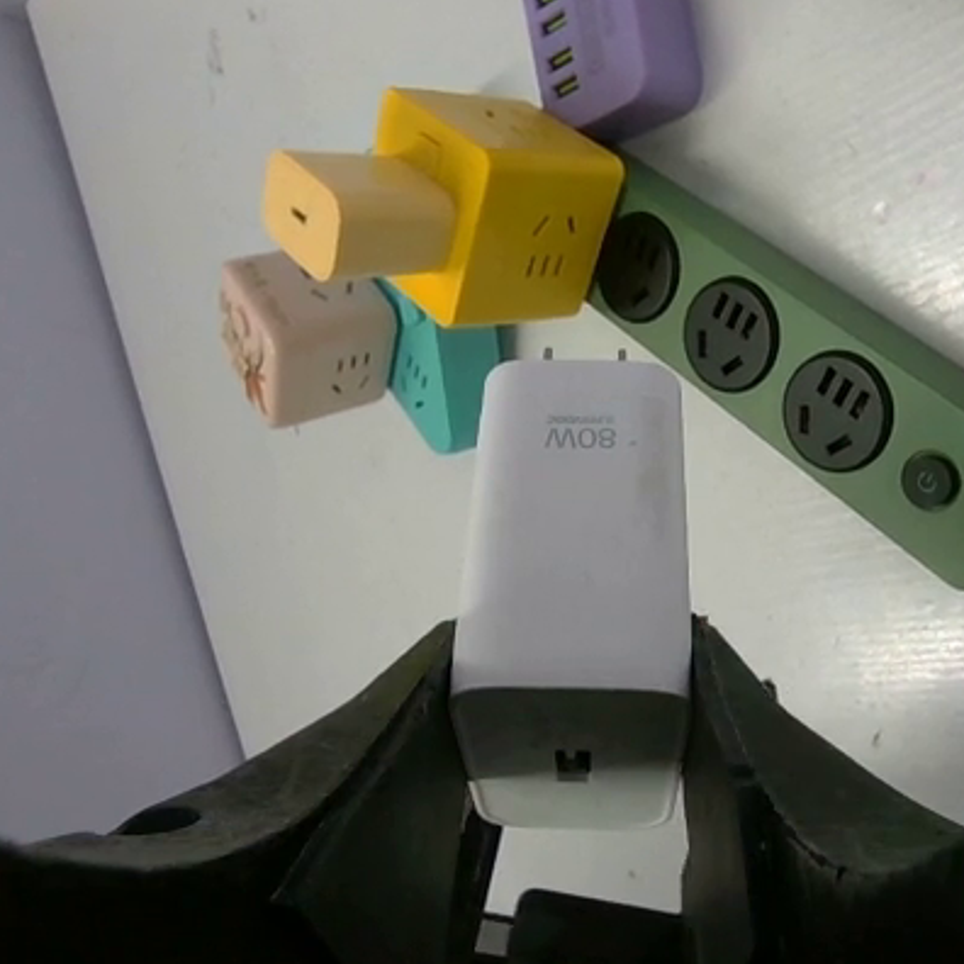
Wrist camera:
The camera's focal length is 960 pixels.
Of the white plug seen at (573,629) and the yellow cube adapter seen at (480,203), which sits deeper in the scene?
yellow cube adapter
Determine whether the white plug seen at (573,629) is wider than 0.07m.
No.
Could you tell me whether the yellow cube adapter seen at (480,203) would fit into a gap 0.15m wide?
Yes.
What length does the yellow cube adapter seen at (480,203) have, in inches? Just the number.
4.1
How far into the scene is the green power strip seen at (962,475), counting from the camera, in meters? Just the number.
0.265
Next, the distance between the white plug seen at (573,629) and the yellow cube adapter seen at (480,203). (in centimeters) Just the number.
20.0
